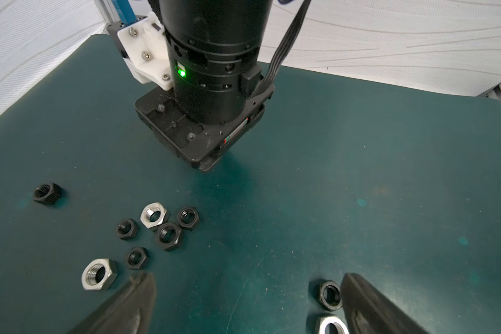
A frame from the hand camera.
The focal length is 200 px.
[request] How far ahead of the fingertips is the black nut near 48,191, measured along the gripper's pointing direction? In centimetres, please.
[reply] 11.8 centimetres
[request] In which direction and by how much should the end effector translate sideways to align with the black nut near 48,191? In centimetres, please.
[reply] 21.2 centimetres to the left
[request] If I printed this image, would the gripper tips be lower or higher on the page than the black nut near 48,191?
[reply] lower
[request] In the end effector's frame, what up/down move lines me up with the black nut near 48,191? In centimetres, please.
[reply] 2.5 centimetres down
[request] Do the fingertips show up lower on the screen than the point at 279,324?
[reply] no
